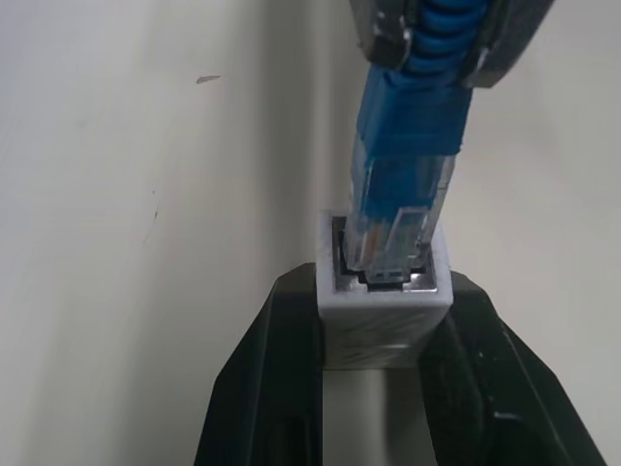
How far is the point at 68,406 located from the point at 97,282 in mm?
26

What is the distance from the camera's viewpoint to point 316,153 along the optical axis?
0.389 ft

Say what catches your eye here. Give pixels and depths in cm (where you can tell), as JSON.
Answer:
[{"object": "blue cable", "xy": [413, 176]}, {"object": "white coupler", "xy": [385, 303], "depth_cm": 6.8}]

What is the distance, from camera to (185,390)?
0.090 m

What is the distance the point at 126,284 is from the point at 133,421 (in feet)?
0.094

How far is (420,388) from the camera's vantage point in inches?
3.46

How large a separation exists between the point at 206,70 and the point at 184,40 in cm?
1.5

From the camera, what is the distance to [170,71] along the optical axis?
0.131m

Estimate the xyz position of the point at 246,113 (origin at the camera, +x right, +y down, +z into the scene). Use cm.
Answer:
(-1.7, -3.2, 12.4)

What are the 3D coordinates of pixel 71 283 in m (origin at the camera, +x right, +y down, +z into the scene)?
(-0.052, 0.011, 0.101)

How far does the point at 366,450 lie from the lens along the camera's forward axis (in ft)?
0.272

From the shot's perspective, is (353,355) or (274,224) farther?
(274,224)

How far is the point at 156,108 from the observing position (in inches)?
4.92

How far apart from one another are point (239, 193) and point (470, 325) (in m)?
0.065

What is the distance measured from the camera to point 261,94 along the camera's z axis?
12.8 cm

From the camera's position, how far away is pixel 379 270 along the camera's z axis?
0.069 meters

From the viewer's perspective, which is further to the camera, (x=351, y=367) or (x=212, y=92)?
(x=212, y=92)
